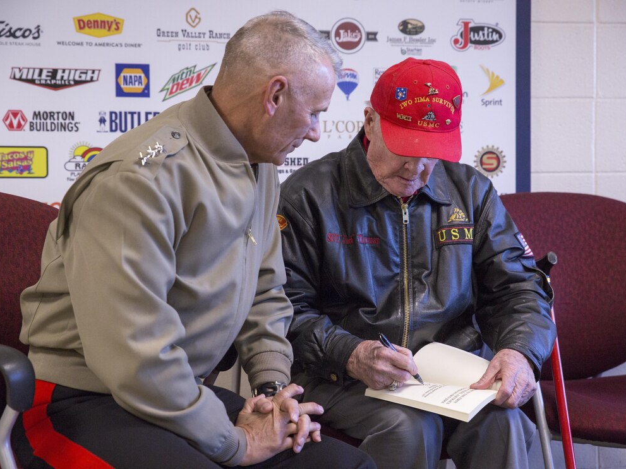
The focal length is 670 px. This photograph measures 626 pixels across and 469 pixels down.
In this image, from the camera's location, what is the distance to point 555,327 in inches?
71.5

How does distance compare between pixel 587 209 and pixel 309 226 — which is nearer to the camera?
pixel 309 226

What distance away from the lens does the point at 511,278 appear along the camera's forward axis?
6.03ft

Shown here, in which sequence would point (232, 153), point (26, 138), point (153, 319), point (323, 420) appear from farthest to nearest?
point (26, 138), point (323, 420), point (232, 153), point (153, 319)

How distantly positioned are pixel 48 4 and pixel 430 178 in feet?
4.49

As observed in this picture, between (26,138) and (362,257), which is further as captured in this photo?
(26,138)

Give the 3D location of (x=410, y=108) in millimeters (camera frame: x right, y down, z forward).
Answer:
(252, -325, 1717)

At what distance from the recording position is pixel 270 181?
160cm

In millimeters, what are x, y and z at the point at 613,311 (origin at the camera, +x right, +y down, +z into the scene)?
(987, 253, 2182)

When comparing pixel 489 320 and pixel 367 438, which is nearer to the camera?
pixel 367 438

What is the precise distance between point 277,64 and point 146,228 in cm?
42

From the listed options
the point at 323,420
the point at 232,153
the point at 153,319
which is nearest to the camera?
the point at 153,319

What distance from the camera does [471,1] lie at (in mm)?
2361

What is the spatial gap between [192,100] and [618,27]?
5.98 feet

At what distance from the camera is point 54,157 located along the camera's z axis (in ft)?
7.28

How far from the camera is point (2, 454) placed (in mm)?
1149

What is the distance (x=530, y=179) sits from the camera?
95.7 inches

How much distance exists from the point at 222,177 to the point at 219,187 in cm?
2

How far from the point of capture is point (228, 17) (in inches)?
89.2

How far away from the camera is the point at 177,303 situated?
128 centimetres

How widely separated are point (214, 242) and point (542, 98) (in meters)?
1.63

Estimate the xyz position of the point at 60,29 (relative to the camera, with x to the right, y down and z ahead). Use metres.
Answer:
(-0.82, -0.67, 2.19)

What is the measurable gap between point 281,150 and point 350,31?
1060mm
